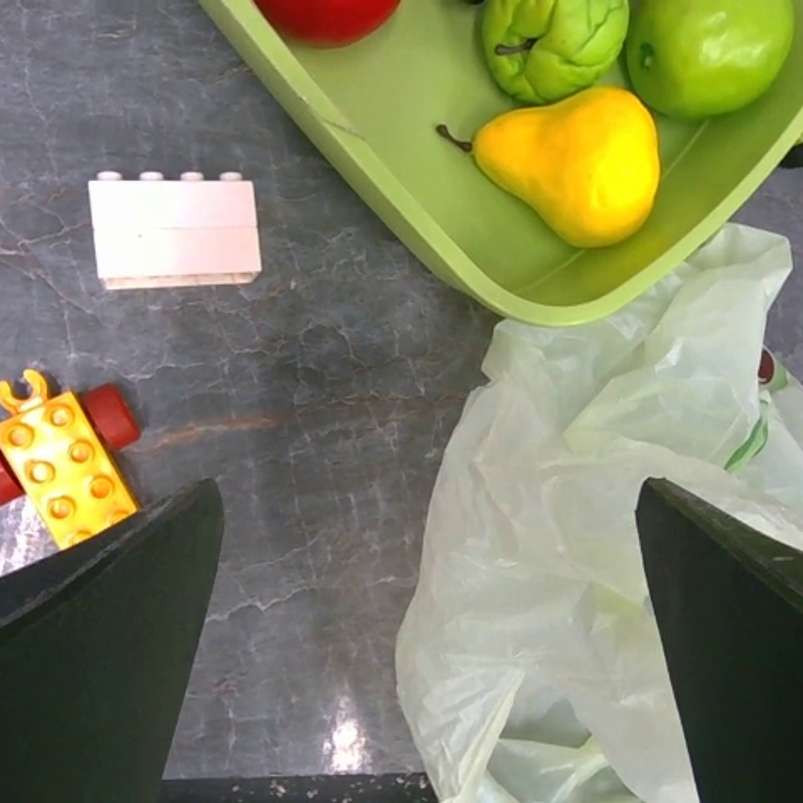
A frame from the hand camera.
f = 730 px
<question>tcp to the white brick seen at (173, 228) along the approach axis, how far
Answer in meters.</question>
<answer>About 0.160 meters.</answer>
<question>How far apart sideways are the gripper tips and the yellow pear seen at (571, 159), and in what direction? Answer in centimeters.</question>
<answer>6.4 centimeters to the right.</answer>
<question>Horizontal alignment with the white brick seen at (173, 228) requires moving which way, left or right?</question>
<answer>Left.</answer>
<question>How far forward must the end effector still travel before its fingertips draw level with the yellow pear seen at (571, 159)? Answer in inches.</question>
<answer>About 8.5 inches.</answer>
